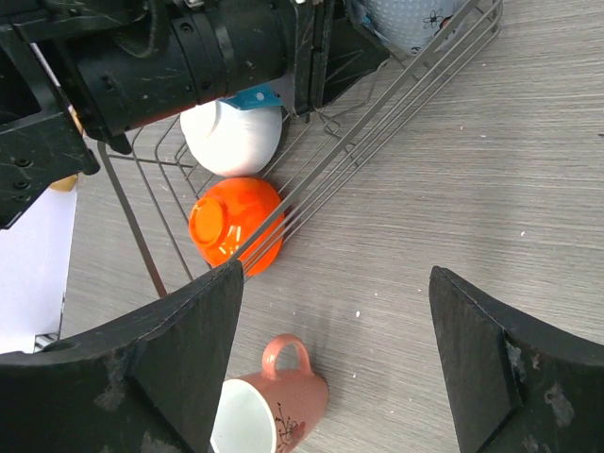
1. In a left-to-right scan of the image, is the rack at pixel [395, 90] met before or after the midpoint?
after
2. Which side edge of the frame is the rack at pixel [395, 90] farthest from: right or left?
left
